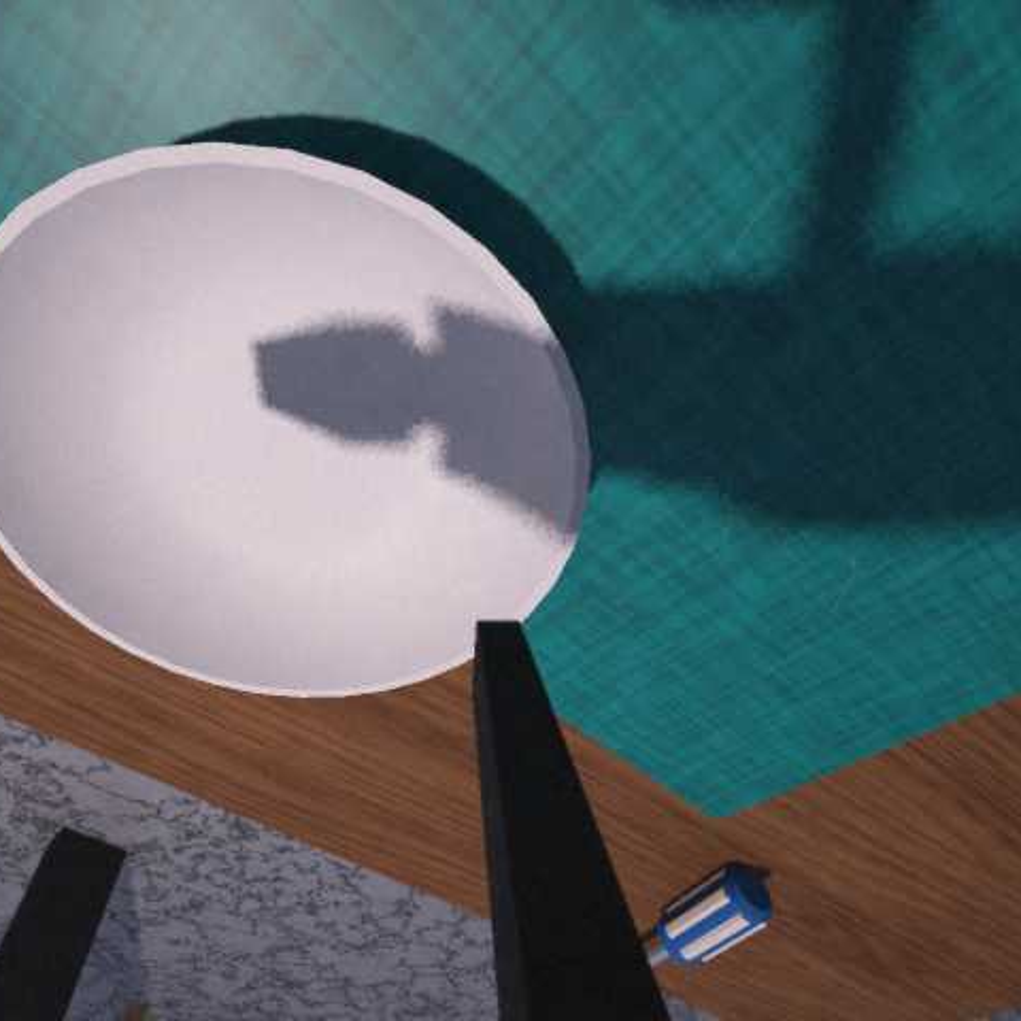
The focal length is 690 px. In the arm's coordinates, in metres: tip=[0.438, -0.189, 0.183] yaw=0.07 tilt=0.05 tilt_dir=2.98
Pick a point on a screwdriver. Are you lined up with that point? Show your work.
Screwdriver: at (711, 917)
Where the gripper would land: (313, 368)
Offset right in the picture: about 0.151 m
Offset up in the picture: about -0.248 m
Picture right, in the arm's axes = (cos(yaw), sin(yaw)) = (cos(0.07), sin(0.07)) = (0.998, 0.070)
Picture up, in the arm's axes = (-sin(yaw), cos(yaw)) = (-0.070, 0.998)
Move = offset right * picture right + offset up * picture up = 0.151 * (0.998, 0.070) + (-0.248) * (-0.070, 0.998) = (0.168, -0.237) m
Goal = tip + move = (0.438, -0.189) + (0.168, -0.237) = (0.606, -0.426) m
Distance to move = sqrt(0.168^2 + (-0.237)^2) = 0.291 m
Lined up (within 0.02 m)? 0.291 >= 0.02, so no
